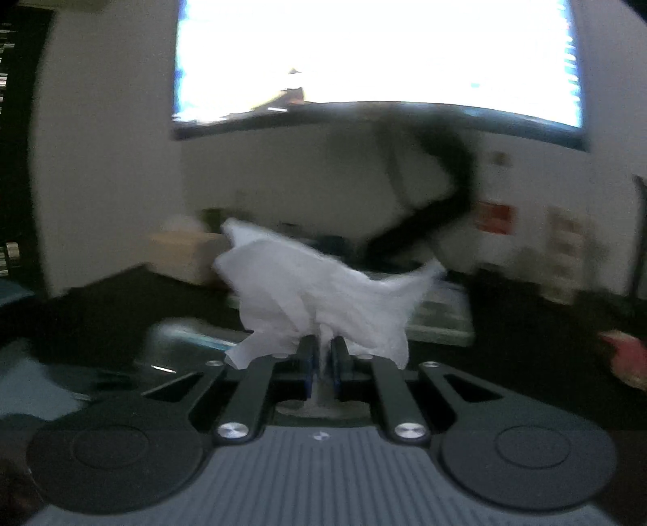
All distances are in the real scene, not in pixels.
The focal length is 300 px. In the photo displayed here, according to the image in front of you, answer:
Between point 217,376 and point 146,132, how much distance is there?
35.45 inches

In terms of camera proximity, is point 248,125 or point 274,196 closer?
point 248,125

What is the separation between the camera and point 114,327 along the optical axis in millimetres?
334

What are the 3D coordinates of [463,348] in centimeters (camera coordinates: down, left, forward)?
(8.9, -15.9, 30.5)

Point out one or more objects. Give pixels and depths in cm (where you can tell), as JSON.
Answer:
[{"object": "crumpled white tissue", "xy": [319, 299], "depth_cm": 14.3}, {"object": "pale box", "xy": [182, 251], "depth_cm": 48.0}, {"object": "blurred glint", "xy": [182, 344]}]

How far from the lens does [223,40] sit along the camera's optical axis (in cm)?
34.2

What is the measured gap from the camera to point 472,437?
46mm

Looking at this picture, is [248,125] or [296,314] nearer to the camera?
[296,314]

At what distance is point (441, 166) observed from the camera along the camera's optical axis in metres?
0.533

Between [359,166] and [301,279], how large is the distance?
0.505 meters

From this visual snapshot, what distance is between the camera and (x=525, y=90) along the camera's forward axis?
0.249 m

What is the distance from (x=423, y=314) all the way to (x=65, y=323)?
50.0cm

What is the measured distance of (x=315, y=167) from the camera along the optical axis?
0.631 metres

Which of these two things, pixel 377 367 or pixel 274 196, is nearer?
pixel 377 367

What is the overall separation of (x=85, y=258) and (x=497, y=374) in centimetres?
122.0

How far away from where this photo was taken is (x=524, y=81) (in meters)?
0.245

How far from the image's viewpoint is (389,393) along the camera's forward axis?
0.072 metres

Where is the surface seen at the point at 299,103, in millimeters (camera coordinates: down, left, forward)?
(-212, 27, 350)
